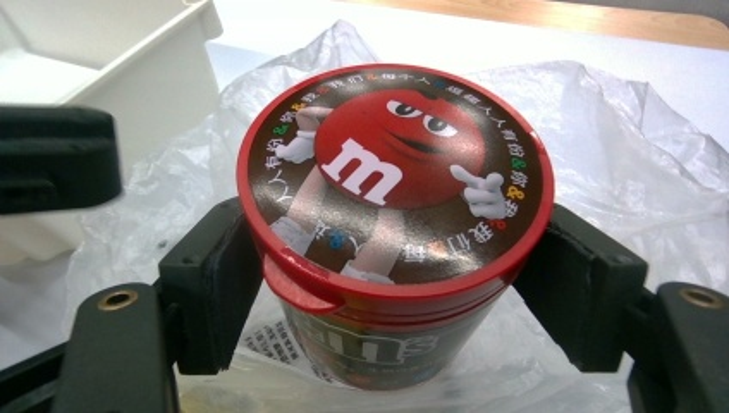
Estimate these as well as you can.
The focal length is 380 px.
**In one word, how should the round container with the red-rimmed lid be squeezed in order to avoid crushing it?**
Gently

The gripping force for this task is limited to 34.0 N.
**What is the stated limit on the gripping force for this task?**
The gripping force is limited to 34.0 N.

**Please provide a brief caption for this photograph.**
M&M's tub between black gripper fingers

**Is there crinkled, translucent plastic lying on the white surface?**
Yes, there is.

**Please report the distance between the lens and the tub at (391,226).**
2.7 inches.

